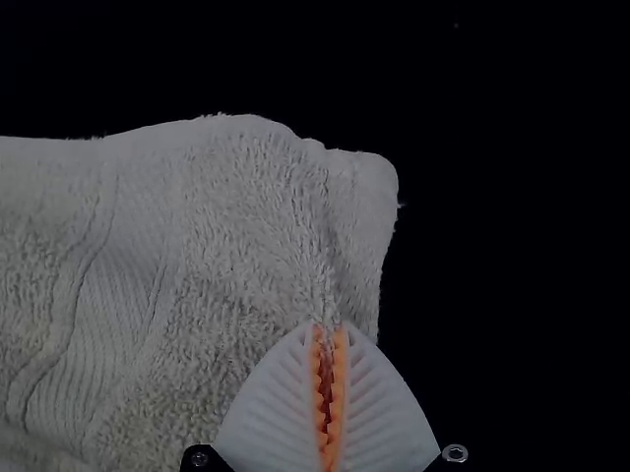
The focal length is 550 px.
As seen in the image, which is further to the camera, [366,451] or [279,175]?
[279,175]

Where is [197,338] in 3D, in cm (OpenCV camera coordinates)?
(-3.5, 2.6, 14.8)

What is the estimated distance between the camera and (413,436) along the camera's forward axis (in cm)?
9.8

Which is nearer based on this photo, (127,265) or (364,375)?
(364,375)

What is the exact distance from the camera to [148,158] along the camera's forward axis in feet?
0.572

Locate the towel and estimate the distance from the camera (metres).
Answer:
(227,226), 0.162 metres

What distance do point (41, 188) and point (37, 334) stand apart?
5.2cm

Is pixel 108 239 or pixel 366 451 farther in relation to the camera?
pixel 108 239

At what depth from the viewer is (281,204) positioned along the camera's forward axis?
0.162 metres

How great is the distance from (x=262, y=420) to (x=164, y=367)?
0.171 feet

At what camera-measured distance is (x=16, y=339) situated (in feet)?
0.459

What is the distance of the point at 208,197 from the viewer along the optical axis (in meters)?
0.167

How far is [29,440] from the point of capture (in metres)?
0.129

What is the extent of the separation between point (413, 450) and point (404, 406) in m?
0.012

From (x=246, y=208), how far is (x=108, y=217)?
4.5 cm

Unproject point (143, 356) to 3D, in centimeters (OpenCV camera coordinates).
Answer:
(-5.1, 3.2, 14.5)

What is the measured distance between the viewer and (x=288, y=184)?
16.5 centimetres

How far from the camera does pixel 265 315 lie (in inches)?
5.86
